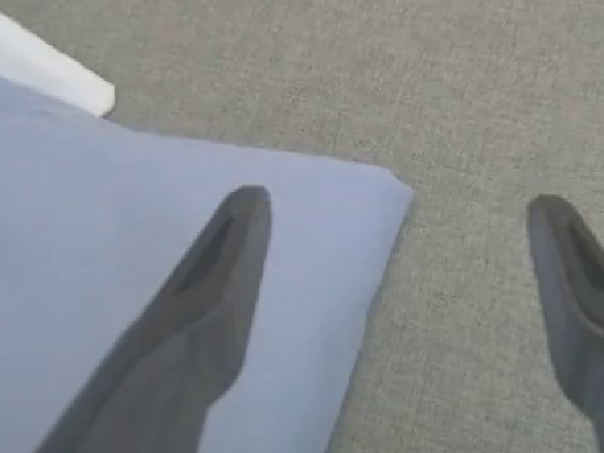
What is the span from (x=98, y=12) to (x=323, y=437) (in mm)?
189

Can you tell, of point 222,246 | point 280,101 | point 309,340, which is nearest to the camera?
point 222,246

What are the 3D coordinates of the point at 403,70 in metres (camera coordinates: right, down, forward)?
(0.038, -0.057, 0.234)

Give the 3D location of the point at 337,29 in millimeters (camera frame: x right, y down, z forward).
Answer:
(14, -75, 245)

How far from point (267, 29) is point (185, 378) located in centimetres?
19.6

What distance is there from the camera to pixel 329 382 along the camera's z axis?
7.86 inches

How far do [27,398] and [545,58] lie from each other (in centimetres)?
20.0

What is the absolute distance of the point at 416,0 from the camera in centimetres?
24.2

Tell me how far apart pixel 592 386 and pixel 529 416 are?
0.395 ft

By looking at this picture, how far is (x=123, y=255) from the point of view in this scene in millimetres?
212

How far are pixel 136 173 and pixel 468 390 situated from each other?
0.407 ft

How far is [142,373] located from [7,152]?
6.78 inches

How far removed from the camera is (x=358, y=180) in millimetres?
210

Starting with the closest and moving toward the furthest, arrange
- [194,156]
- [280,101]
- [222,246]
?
[222,246] < [194,156] < [280,101]

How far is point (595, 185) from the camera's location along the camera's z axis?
0.206 m

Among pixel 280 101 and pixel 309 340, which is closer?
pixel 309 340

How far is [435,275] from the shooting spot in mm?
210

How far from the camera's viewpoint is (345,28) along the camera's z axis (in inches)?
9.61

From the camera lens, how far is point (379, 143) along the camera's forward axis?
227mm

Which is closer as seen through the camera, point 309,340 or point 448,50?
point 309,340

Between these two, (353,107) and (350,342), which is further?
(353,107)

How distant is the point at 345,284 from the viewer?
0.665 feet

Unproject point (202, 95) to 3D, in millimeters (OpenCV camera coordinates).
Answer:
(-36, -49, 247)
